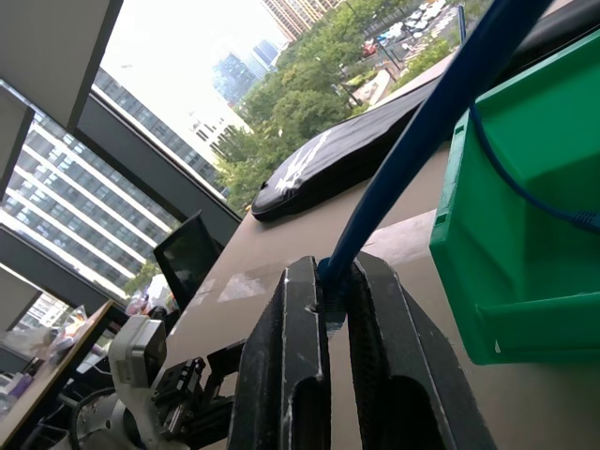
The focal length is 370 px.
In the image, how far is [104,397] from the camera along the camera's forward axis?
352 mm

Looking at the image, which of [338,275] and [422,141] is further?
[338,275]

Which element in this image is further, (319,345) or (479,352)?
(479,352)

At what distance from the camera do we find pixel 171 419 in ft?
0.90

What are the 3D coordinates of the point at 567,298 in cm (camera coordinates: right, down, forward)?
(11.1, 3.0, 14.8)

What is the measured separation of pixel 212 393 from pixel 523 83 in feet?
1.07

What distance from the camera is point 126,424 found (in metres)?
0.31

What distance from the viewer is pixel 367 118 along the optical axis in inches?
24.50

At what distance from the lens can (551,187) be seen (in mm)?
253

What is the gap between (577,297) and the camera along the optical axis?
0.14 metres

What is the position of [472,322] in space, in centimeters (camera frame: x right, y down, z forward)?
(8.4, 4.7, 17.3)

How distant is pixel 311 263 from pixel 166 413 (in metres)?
0.25

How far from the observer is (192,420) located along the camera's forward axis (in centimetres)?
28.3

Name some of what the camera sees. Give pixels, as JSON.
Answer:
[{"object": "blue cable", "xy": [441, 112]}]

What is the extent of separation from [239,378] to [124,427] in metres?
0.32

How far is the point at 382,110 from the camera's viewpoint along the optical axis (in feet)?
1.97

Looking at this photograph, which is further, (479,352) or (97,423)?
(97,423)

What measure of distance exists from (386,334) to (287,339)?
1.8 cm
